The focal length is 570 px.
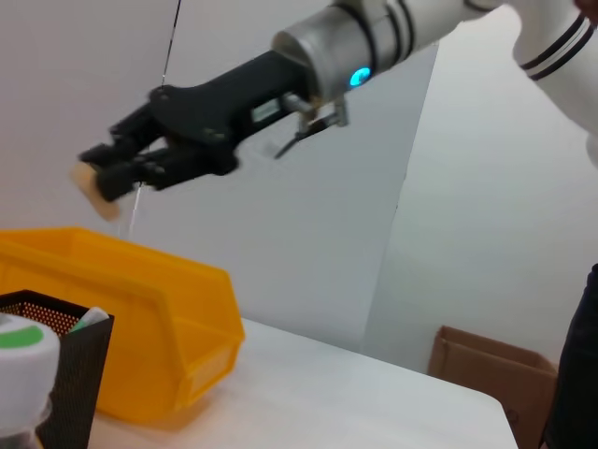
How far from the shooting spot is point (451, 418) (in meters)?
0.646

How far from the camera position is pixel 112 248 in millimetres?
589

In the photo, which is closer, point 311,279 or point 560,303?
point 311,279

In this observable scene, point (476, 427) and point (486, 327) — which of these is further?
point (486, 327)

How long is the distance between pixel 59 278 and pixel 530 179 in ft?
7.840

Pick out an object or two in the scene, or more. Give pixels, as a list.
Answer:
- eraser (92, 182)

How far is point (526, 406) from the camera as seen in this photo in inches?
89.47

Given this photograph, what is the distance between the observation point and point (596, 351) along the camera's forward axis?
1.116m

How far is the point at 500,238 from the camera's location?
2.547 meters

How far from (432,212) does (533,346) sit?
75.0cm

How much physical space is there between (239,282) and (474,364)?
171.3 centimetres

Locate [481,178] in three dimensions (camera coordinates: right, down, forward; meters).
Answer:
(0.833, -0.216, 2.528)

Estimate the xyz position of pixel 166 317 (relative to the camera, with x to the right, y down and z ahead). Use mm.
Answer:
(-97, 70, 440)

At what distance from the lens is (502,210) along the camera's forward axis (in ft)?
8.311

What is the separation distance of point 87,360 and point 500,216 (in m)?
2.419

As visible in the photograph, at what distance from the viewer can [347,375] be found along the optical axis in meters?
0.702

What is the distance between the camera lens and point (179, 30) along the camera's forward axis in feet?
2.881

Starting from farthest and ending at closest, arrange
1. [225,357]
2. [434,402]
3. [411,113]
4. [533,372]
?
[533,372] → [411,113] → [434,402] → [225,357]
